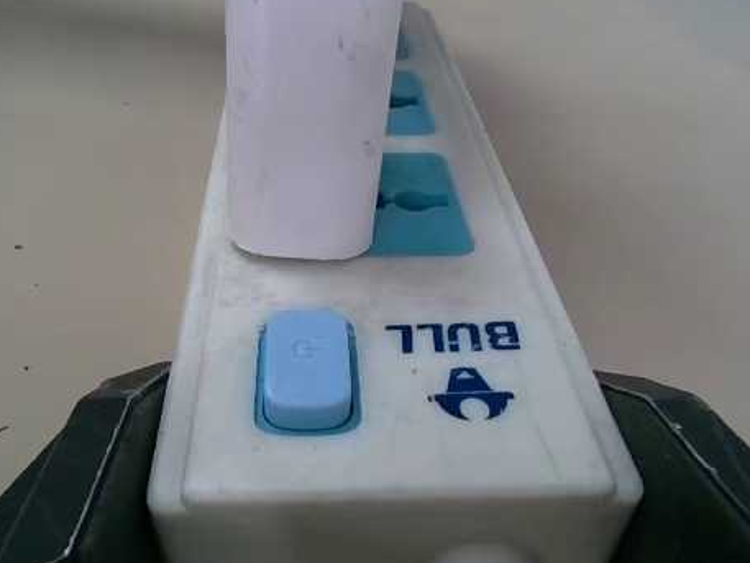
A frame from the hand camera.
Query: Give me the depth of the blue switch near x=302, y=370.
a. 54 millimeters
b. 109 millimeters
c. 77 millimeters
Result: c
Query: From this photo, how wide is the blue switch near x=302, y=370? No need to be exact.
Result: 11 millimeters
